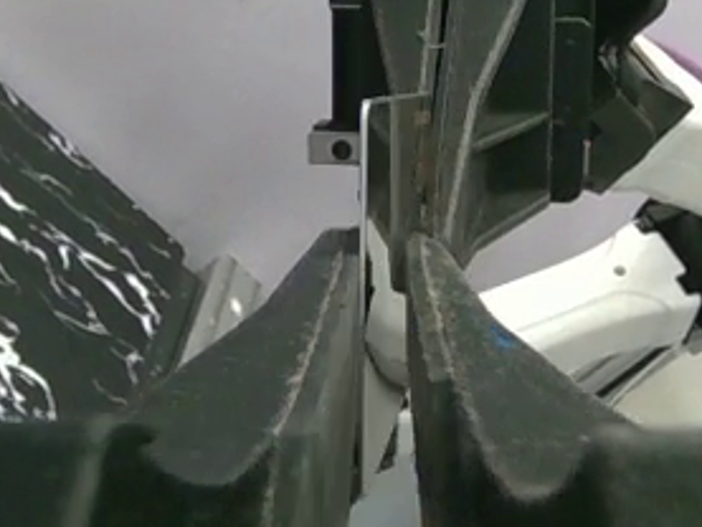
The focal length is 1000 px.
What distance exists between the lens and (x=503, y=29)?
0.223 m

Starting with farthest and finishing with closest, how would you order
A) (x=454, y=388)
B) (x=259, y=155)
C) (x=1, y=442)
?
(x=259, y=155)
(x=454, y=388)
(x=1, y=442)

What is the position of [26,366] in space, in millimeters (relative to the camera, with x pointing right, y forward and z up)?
(-182, 578, -56)

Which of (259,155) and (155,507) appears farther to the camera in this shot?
(259,155)

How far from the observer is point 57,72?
0.775m

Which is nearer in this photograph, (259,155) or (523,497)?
(523,497)

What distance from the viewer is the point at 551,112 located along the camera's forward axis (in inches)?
10.12

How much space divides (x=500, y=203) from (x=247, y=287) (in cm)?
61.6

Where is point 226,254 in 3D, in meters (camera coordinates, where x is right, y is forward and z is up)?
(-0.104, 0.852, 0.009)

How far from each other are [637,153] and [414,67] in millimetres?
196

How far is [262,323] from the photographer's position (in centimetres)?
10.5

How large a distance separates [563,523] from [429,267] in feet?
0.275

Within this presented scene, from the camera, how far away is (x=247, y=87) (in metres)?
0.776

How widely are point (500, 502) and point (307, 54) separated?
0.731 metres

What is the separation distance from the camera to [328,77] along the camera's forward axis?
0.771 m

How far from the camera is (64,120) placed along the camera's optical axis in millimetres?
778

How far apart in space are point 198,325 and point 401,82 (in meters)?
0.553

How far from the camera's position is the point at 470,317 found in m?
0.106

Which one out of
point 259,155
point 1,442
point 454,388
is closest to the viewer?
point 1,442

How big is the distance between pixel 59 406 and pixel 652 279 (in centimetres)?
34.4

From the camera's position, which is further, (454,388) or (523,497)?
(454,388)

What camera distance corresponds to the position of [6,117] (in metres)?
0.726

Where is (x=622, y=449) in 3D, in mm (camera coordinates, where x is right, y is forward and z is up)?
(11, 41, -7)
